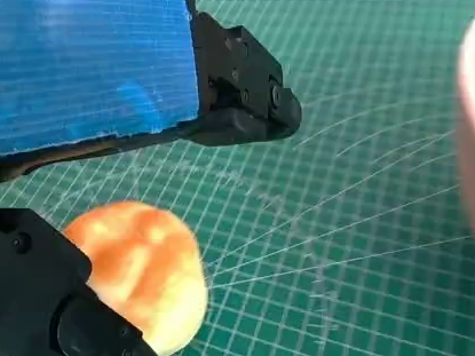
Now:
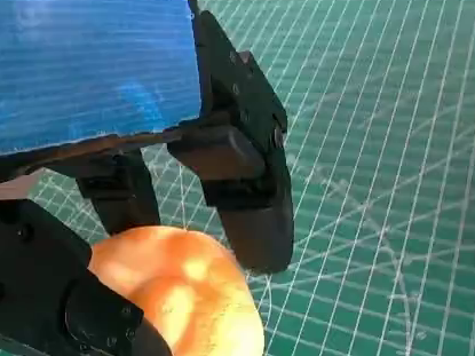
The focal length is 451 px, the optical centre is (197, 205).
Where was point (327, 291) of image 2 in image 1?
[260, 290]
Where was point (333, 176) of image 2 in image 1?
[269, 192]
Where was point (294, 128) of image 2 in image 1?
[238, 148]
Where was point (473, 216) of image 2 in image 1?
[381, 230]
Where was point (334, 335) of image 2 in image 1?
[264, 328]
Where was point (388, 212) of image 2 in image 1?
[313, 224]
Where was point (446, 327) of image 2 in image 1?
[354, 321]
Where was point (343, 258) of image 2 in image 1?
[274, 262]
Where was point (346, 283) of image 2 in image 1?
[275, 284]
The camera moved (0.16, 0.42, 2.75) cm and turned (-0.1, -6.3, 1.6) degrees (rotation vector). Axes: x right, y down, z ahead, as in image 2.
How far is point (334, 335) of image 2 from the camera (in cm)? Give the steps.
Match in image 1: (264, 328)
Lens distortion: small
Without the rotation = (264, 328) rotated by (0.1, 6.3, -1.6) degrees = (319, 327)
Parallax in x = 319 − 334 = -15 px
Pixels from centre = 319 − 197 = 122 px
Depth = (focal length × move right − pixels from centre × move ahead) ÷ parallax = (451 × 0.16 − 122 × 2.75) ÷ (-15) = (72.16 − 335.5) ÷ (-15) = -263.34 ÷ (-15) = 17.6 cm
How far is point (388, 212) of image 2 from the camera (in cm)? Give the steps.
Match in image 1: (313, 224)
Lens distortion: small
Without the rotation = (313, 224) rotated by (0.1, 6.3, -1.6) degrees = (368, 220)
Parallax in x = 368 − 388 = -20 px
Pixels from centre = 368 − 197 = 171 px
Depth = (focal length × move right − pixels from centre × move ahead) ÷ parallax = (451 × 0.16 − 171 × 2.75) ÷ (-20) = (72.16 − 470.25) ÷ (-20) = -398.09 ÷ (-20) = 19.9 cm
